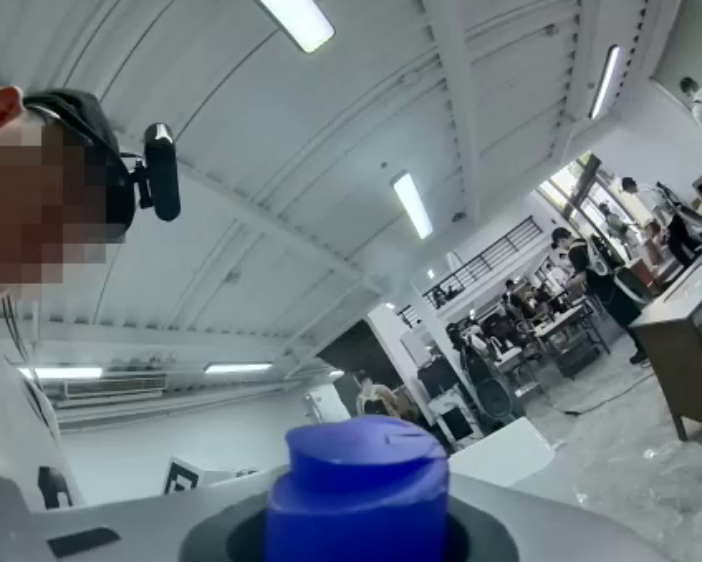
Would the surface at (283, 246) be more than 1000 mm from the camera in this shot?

yes

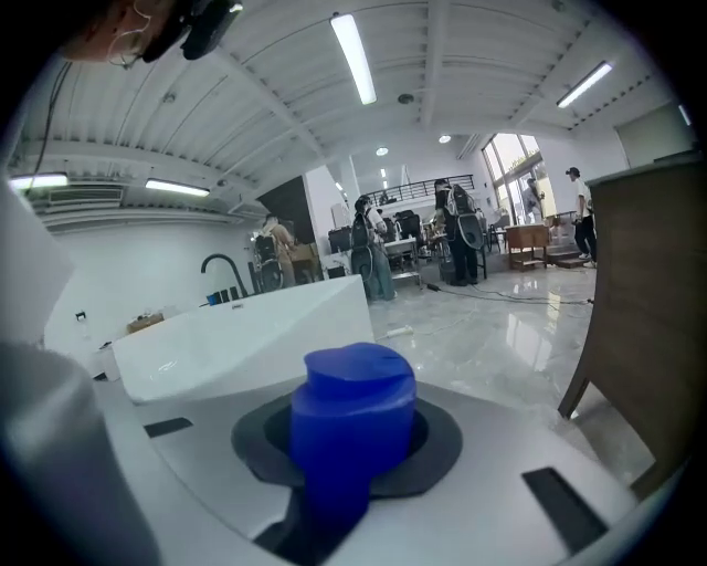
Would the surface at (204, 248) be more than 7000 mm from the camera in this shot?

no

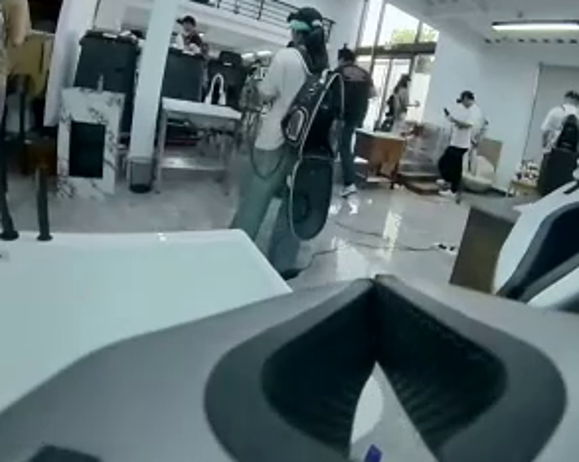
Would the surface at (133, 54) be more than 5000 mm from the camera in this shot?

no

